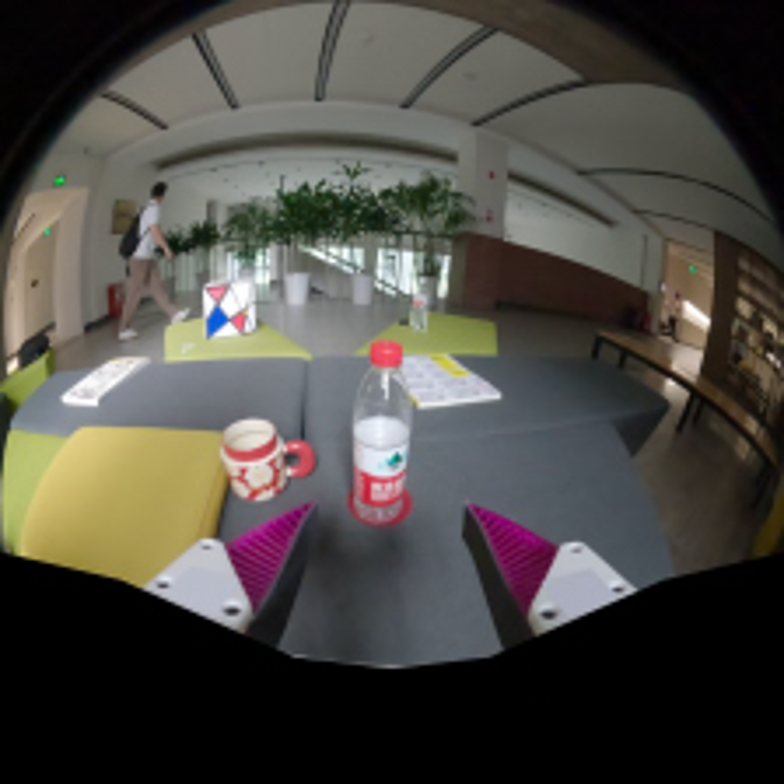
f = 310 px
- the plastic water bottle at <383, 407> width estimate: 6 cm
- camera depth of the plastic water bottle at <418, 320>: 130 cm
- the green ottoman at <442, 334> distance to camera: 132 cm
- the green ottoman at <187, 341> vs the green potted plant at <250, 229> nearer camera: the green ottoman
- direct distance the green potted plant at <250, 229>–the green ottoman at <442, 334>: 574 cm
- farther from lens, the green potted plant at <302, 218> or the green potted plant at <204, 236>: the green potted plant at <204, 236>
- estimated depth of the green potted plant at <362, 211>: 348 cm
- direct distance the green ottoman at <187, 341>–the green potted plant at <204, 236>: 566 cm
